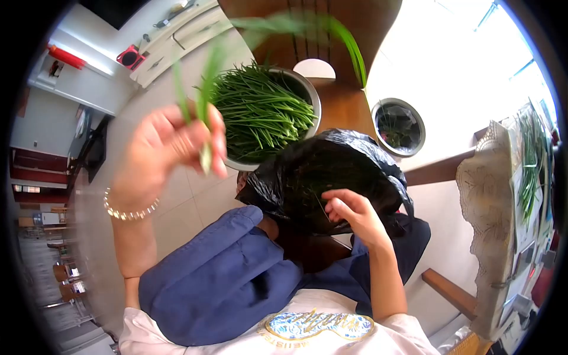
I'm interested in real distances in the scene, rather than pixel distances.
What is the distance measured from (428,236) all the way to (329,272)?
0.329 meters

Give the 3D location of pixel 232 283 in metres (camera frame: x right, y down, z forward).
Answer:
(-0.065, 0.112, 0.186)

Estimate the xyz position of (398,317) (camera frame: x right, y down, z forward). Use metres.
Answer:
(0.207, 0.240, 0.227)

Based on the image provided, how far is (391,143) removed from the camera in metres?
0.790

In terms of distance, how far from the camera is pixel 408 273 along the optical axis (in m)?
0.387

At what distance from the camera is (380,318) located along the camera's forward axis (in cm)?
27.1

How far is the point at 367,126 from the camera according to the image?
0.500 meters

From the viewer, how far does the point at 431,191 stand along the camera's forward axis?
2.912 feet

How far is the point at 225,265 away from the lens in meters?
0.215

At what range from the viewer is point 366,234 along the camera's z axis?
272mm

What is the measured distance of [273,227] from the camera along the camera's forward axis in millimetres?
488

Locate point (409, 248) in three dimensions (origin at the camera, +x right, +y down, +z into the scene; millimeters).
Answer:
(336, 166, 401)

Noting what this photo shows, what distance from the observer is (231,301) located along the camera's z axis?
16.7cm
